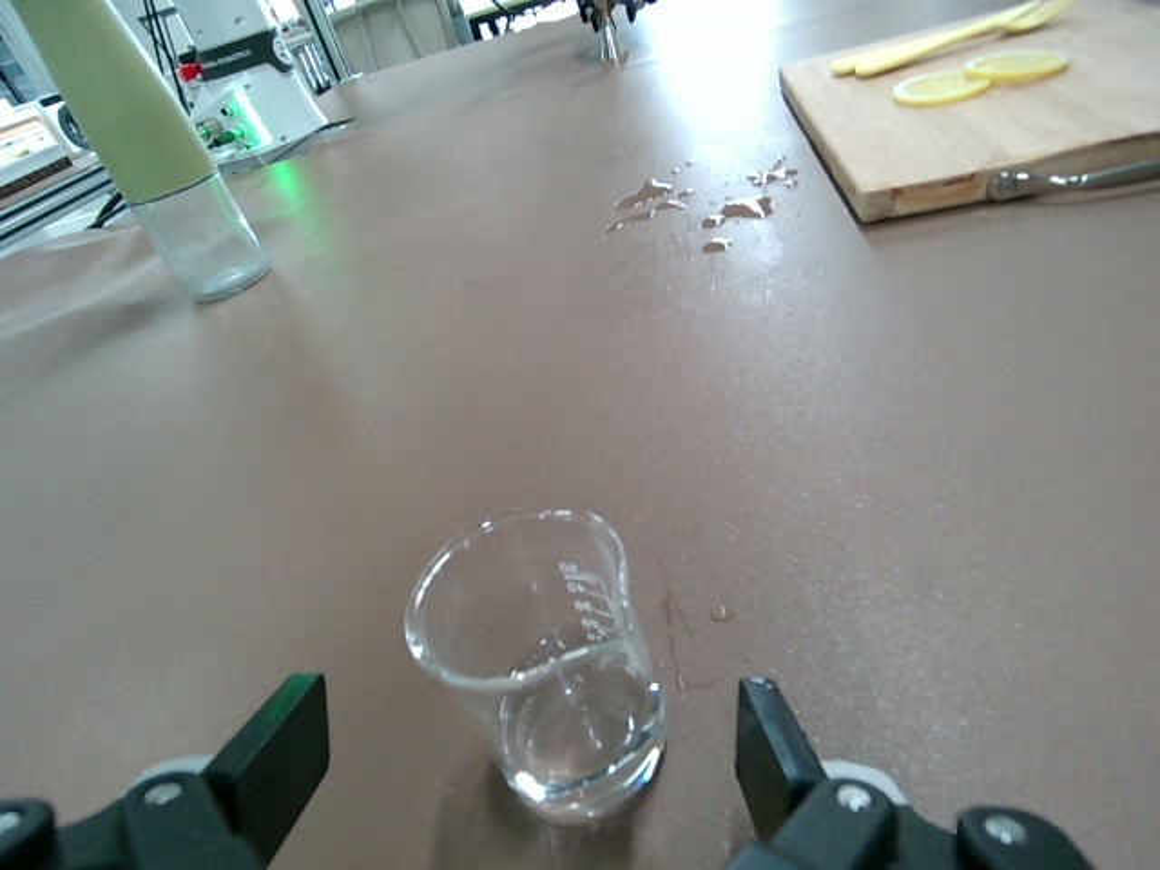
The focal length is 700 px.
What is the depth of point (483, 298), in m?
0.424
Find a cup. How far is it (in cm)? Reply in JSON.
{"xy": [521, 620], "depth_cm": 21.6}
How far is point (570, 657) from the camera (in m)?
0.187
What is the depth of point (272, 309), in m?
0.505
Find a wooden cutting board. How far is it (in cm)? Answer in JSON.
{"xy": [899, 162], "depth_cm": 38.0}
